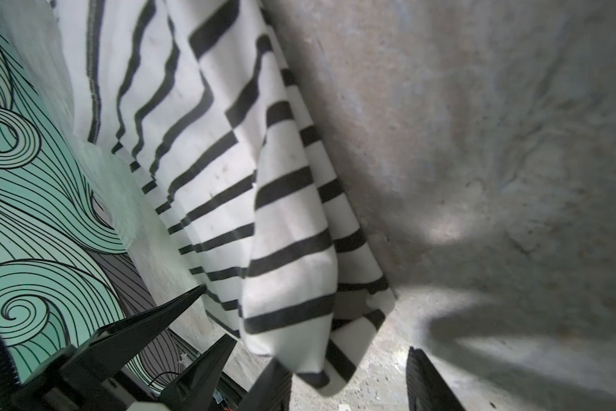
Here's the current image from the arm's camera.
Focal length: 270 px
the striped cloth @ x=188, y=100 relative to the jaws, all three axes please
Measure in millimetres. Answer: Left by 60 mm; up by 78 mm; forward by 47 mm
